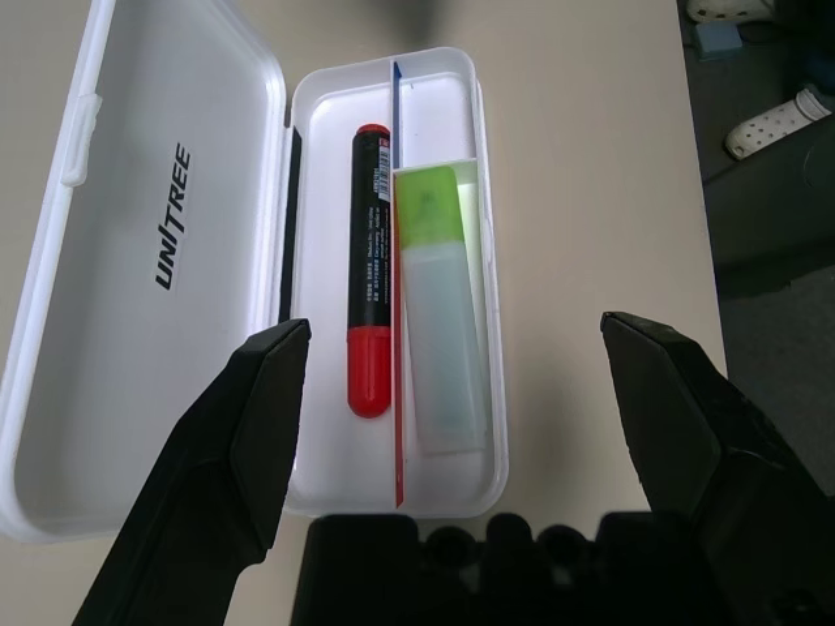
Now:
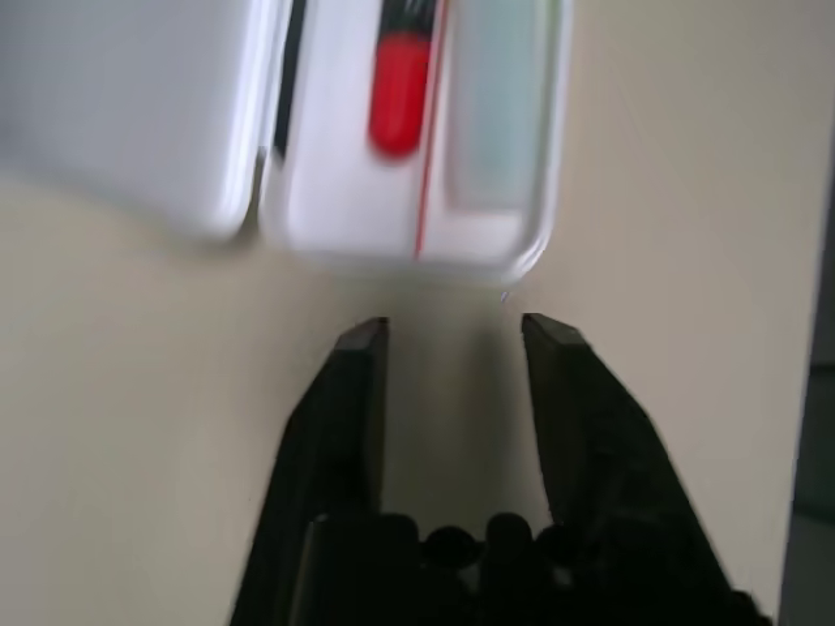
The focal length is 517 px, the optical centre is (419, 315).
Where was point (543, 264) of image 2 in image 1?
[506, 494]
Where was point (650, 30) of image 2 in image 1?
[560, 285]
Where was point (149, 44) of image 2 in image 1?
[174, 387]
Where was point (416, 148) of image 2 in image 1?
[389, 406]
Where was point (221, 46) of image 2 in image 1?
[227, 357]
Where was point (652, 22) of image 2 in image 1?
[561, 279]
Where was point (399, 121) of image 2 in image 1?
[372, 391]
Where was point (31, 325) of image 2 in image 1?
[80, 597]
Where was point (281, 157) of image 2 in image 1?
hidden
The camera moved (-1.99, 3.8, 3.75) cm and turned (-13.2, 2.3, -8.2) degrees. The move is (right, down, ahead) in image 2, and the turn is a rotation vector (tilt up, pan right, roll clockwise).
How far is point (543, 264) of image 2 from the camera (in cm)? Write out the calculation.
In image 1: (506, 494)
Lens distortion: small
Without the rotation = (506, 494) rotated by (13.2, -2.3, 8.2) degrees = (464, 377)
Parallax in y = 377 - 264 = 113 px
Pixels from centre = 377 - 315 = 62 px
Depth = (focal length * move down - pixels from centre * move ahead) / parallax = (517 * 3.8 - 62 * 3.75) / 113 = (1964.6 - 232.5) / 113 = 1732.1 / 113 = 15.3 cm
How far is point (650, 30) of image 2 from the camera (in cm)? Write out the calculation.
In image 1: (560, 285)
Lens distortion: small
Without the rotation = (560, 285) rotated by (13.2, -2.3, 8.2) degrees = (554, 183)
Parallax in y = 183 - 30 = 153 px
Pixels from centre = 183 - 315 = -132 px
Depth = (focal length * move down - pixels from centre * move ahead) / parallax = (517 * 3.8 - (-132) * 3.75) / 153 = (1964.6 - (-495)) / 153 = 2459.6 / 153 = 16.1 cm
